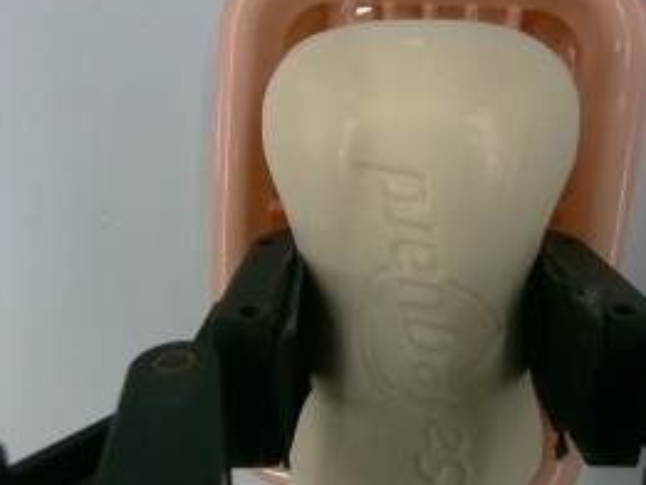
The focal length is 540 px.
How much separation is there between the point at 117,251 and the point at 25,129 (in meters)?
0.046

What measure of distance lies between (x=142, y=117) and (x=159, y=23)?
0.087 ft

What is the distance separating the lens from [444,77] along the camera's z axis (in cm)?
7.4

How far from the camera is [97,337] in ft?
0.581

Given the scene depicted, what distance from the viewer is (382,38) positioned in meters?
0.078

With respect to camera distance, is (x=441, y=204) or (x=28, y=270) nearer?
(x=441, y=204)

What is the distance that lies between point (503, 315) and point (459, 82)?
36 millimetres

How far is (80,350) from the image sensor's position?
0.591 ft

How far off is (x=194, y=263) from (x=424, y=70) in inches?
4.18

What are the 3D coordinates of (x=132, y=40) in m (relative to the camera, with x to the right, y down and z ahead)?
(-0.053, -0.057, 0.155)

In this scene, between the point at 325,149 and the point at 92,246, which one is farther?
the point at 92,246

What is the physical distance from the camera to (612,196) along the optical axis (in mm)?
101

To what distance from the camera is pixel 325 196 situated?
8.0 cm

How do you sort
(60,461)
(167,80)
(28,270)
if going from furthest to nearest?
(28,270) → (167,80) → (60,461)

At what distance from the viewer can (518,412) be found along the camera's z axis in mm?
88

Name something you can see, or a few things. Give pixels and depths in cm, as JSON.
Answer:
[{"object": "cream soap bar", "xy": [419, 256], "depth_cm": 7.8}, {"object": "pink soap dish", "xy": [241, 120], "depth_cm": 11.9}]

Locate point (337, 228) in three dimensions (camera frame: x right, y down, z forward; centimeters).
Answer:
(0.2, -0.2, 8.1)

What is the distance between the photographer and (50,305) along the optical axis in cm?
18.0
